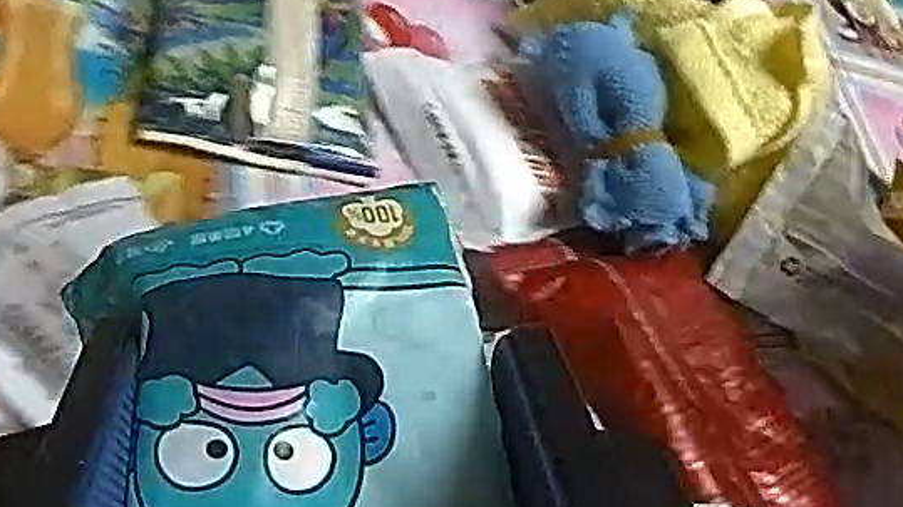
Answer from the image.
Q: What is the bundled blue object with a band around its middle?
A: It appears to be a rolled blue cloth.
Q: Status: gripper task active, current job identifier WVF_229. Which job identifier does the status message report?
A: The status message reports the job identifier WVF_229.
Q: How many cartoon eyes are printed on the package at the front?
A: There are two cartoon eyes on the package.
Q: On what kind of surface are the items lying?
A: A colourful, patterned surface.
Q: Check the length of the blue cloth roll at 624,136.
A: 72 millimeters.
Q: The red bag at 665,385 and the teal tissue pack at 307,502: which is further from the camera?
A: The red bag.
